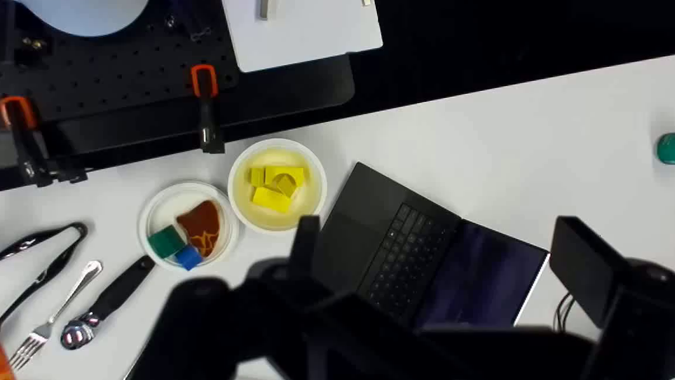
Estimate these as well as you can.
What's the straight distance from the small plate located at (152,208) over to the laptop located at (398,252) (cm)?
around 42.9 centimeters

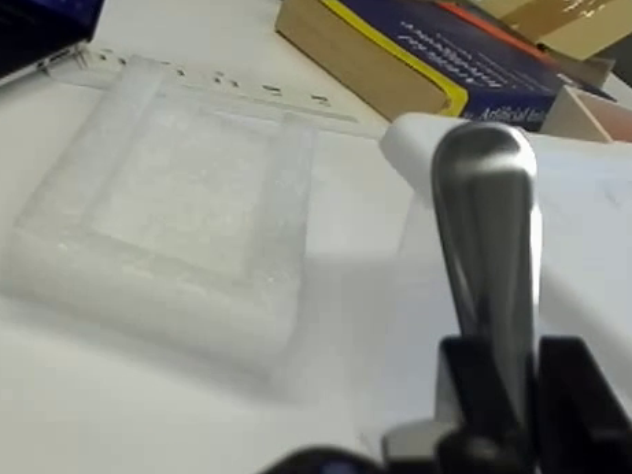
What's the straight distance from the surface at (416,69) over to the silver spoon located at (488,222) (cm)?
around 58.1 centimeters

